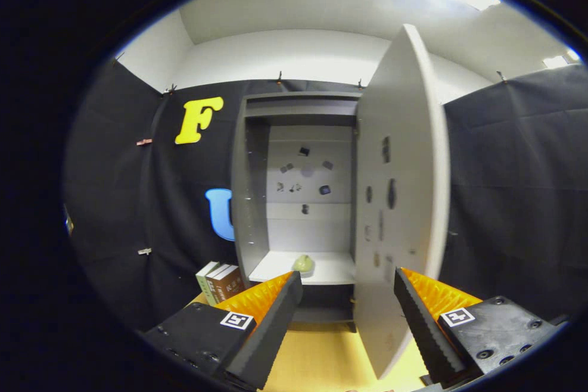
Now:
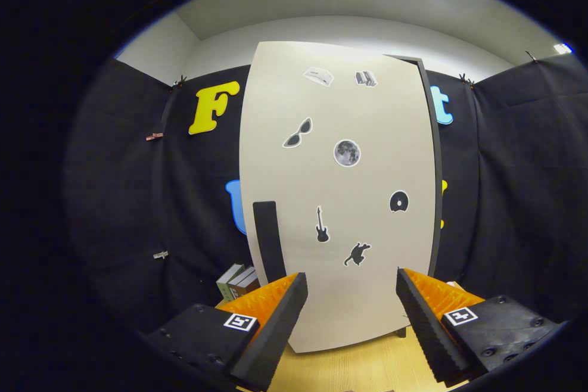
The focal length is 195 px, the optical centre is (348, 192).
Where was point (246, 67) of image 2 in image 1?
[231, 82]
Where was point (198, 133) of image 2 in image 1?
[183, 144]
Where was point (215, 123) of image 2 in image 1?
[199, 135]
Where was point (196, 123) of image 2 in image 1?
[183, 134]
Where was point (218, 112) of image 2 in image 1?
[203, 125]
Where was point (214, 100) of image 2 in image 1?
[199, 114]
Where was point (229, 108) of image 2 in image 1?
[213, 122]
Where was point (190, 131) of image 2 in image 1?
[176, 141]
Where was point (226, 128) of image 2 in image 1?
[210, 141]
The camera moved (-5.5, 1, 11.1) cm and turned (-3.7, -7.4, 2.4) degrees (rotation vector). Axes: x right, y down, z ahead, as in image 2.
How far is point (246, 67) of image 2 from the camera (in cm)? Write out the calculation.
Match in image 1: (231, 82)
Lens distortion: too large to triangulate
Depth ≈ 61.5 cm
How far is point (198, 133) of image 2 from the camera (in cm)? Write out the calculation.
Match in image 1: (183, 144)
Lens distortion: too large to triangulate
Depth ≈ 61.0 cm
